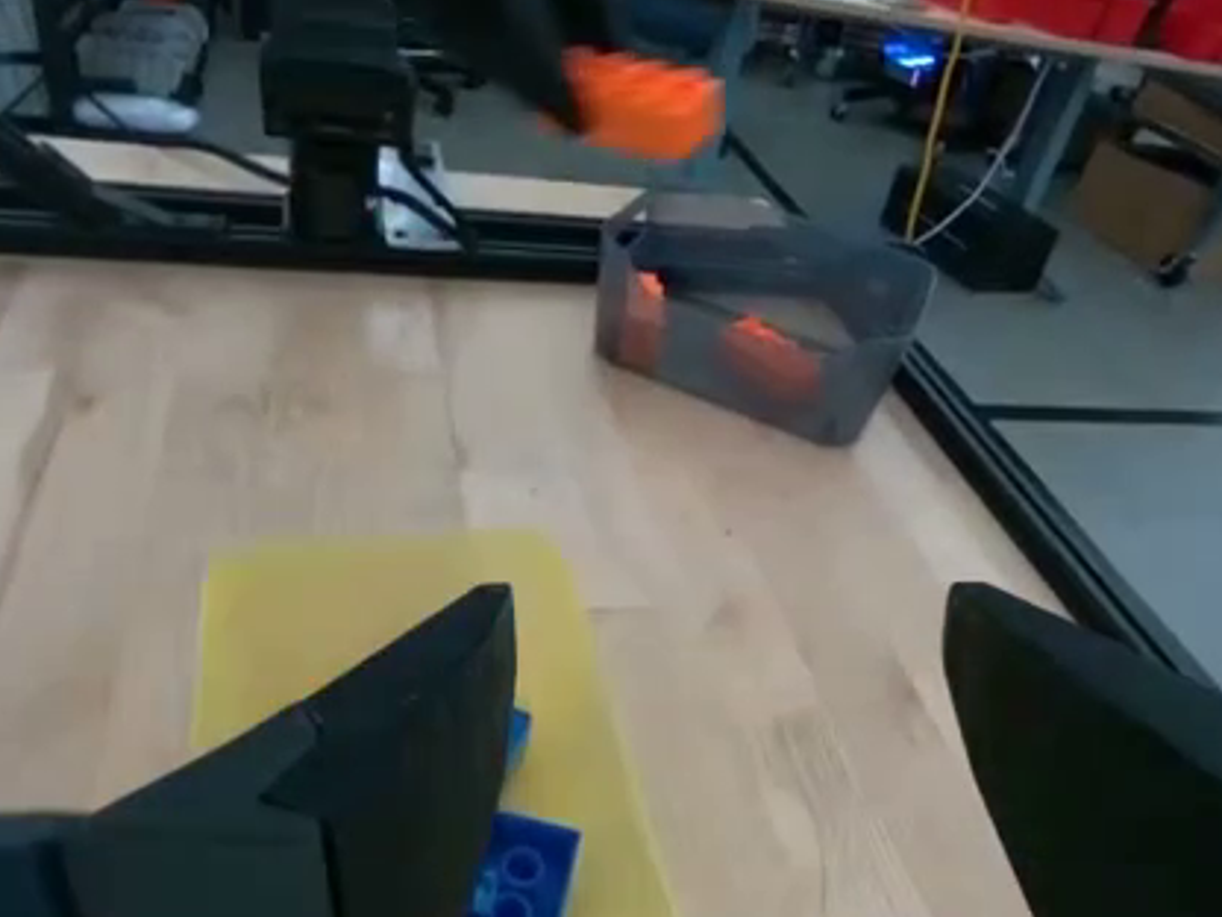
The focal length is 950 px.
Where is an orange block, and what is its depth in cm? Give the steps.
Pixel: (647, 101)
Edge pixels: (577, 93), (721, 123)
Size in the image = √((721 - 577)² + (123 - 93)²) = 147 px
Physical size ≈ 5.2 cm
Depth = focal length × physical size / size in the image = 950 × 5.2 / 147 = 33.6 cm
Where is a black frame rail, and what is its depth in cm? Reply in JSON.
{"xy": [33, 207], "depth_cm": 56.8}
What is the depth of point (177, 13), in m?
2.508
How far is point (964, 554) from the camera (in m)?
0.506
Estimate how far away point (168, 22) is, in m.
2.487
